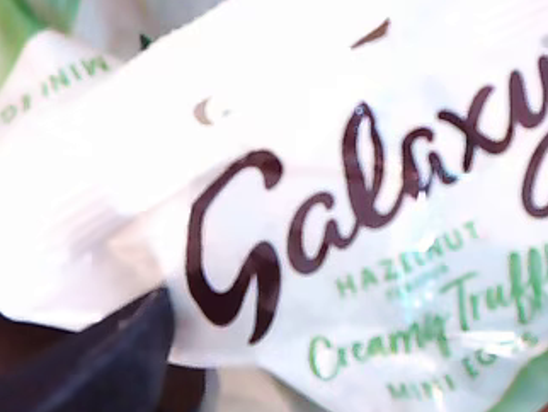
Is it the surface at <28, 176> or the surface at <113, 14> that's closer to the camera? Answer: The surface at <28, 176>.
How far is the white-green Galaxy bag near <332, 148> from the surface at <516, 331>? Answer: ~44 mm.
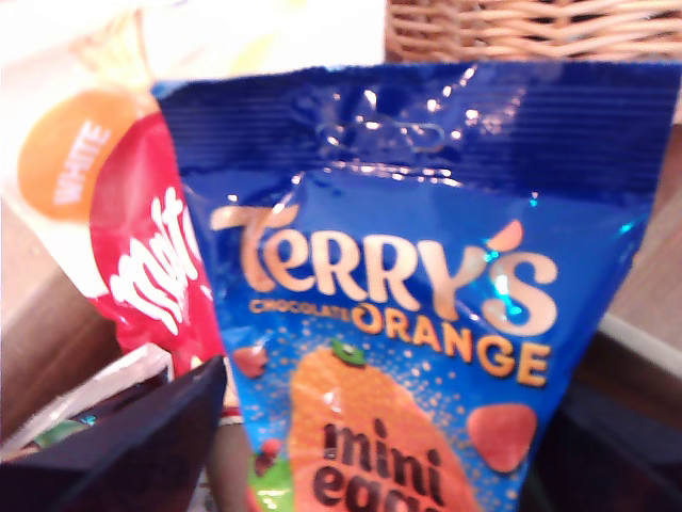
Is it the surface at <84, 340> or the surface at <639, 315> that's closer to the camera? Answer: The surface at <639, 315>.
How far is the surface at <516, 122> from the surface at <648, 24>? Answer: ~98 mm.
